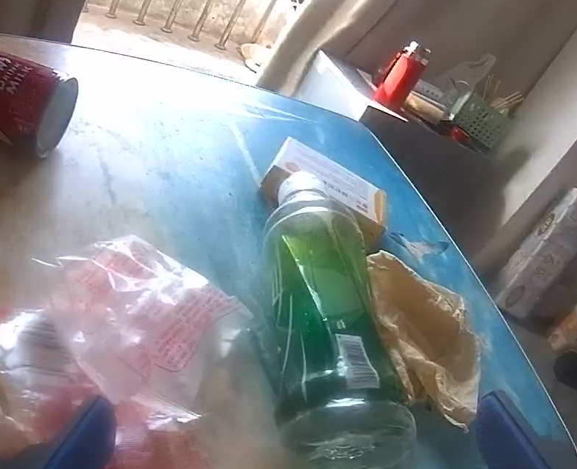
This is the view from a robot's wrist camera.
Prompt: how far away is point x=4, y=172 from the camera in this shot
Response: Roughly 28 cm.

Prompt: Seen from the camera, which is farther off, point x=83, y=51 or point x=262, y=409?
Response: My answer is point x=83, y=51.

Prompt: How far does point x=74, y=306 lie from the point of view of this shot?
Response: Roughly 18 cm from the viewpoint.

